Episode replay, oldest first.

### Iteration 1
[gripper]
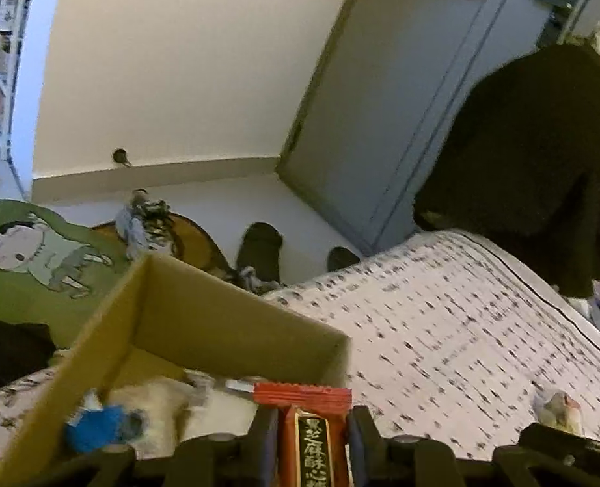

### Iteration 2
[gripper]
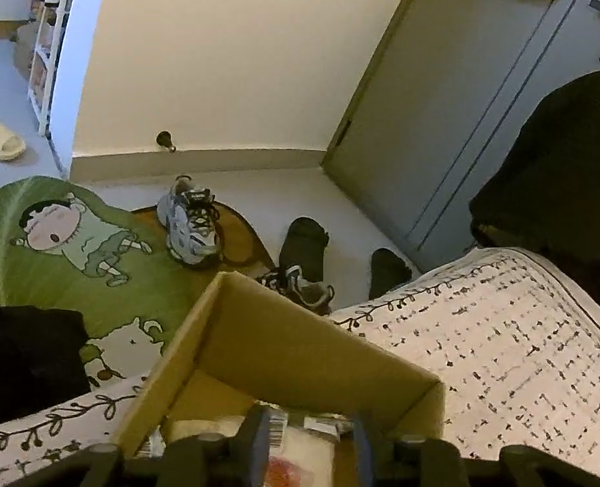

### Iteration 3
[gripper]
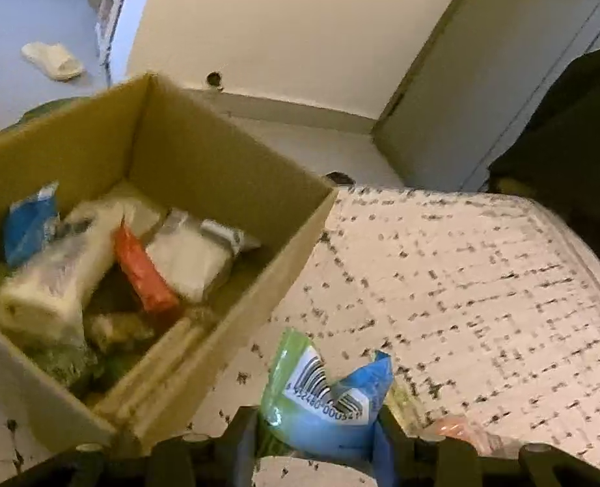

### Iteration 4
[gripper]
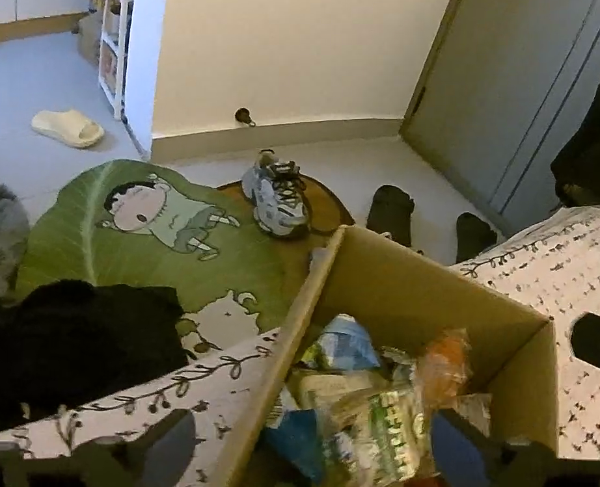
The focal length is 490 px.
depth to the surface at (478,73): 137.0 centimetres
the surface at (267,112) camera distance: 134.4 centimetres
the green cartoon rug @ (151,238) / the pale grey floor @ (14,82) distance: 98.5 centimetres
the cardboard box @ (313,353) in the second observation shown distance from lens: 28.8 centimetres
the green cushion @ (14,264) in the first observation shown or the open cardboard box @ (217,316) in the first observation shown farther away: the green cushion
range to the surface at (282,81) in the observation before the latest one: 141.0 centimetres
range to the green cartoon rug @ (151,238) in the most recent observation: 100.7 centimetres
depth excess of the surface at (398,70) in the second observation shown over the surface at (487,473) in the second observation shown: 137.0 centimetres
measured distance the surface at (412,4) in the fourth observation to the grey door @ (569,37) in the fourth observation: 47.5 centimetres
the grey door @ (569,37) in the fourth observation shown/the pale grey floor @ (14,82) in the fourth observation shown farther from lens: the pale grey floor
